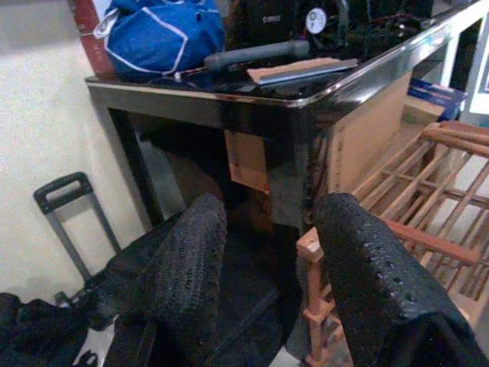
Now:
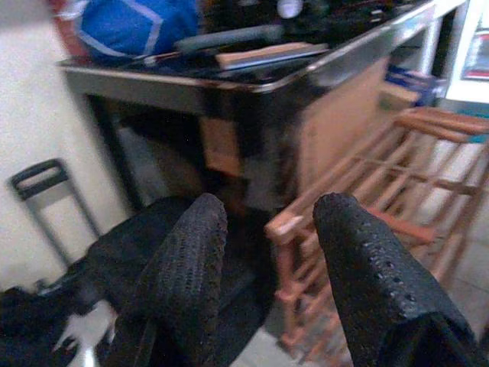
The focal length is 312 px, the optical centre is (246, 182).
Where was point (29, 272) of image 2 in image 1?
[50, 285]
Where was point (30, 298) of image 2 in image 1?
[51, 310]
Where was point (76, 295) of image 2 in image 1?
[95, 308]
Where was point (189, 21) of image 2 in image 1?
[214, 38]
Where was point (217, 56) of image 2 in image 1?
[245, 71]
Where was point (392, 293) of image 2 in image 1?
on the gripper
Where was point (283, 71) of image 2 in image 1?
[314, 86]
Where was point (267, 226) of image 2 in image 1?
[296, 243]
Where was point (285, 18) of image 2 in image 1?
[310, 34]
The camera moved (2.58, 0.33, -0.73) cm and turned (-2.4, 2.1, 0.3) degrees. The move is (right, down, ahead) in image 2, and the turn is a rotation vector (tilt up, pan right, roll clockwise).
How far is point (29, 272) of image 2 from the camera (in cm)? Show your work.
In image 1: (50, 285)
Lens distortion: small
With the camera's turn undone = (50, 285) rotated by (2.4, -2.1, -0.3) degrees = (37, 274)
Parallax in x = 37 − 29 = 8 px, too small to triangulate
Depth by eye ≈ 88.2 cm
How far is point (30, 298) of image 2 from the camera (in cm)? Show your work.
In image 1: (51, 310)
Lens distortion: small
With the camera's turn undone = (51, 310) rotated by (2.4, -2.1, -0.3) degrees = (39, 299)
Parallax in x = 39 − 30 = 9 px, too small to triangulate
Depth by eye ≈ 77.8 cm
